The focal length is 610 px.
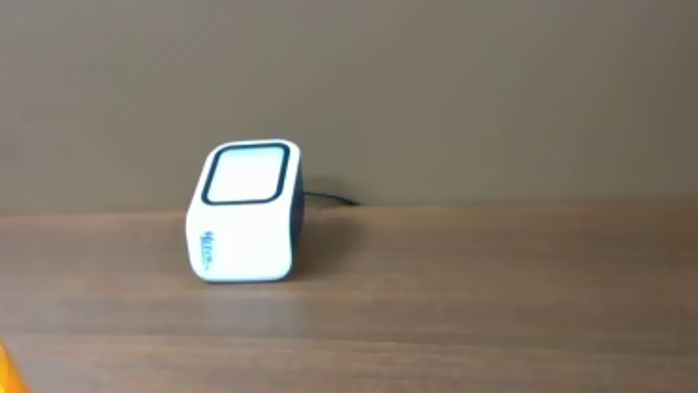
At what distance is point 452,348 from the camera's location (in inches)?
16.15

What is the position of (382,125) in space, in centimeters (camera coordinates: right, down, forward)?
(3.3, -7.0, 60.6)

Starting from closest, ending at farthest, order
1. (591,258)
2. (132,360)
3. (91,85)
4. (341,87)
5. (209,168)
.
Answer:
(132,360) → (591,258) → (209,168) → (341,87) → (91,85)

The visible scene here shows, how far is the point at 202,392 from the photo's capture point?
0.391 meters

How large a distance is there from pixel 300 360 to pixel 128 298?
0.183m

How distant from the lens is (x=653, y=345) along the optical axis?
1.298 feet

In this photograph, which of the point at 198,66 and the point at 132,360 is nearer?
the point at 132,360

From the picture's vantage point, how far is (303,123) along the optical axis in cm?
61.8

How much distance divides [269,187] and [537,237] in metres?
0.241

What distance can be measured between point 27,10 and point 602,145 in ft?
1.898

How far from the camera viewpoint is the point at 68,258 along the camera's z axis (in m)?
0.591

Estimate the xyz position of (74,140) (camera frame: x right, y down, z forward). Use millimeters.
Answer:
(-299, -61, 665)

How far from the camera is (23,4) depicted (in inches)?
23.97

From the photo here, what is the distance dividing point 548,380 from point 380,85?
323 millimetres

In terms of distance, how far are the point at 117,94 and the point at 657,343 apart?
541 millimetres

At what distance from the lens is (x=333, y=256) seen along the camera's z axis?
1.789 feet

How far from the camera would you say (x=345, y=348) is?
0.421 m

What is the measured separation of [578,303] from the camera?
0.446 m

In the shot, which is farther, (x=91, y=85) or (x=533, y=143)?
(x=91, y=85)

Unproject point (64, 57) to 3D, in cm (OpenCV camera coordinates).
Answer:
(-29.0, -14.2, 62.6)

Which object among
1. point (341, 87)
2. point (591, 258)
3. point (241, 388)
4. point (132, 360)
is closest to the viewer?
point (241, 388)

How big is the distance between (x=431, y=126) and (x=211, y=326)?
0.932ft

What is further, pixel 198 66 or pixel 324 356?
pixel 198 66
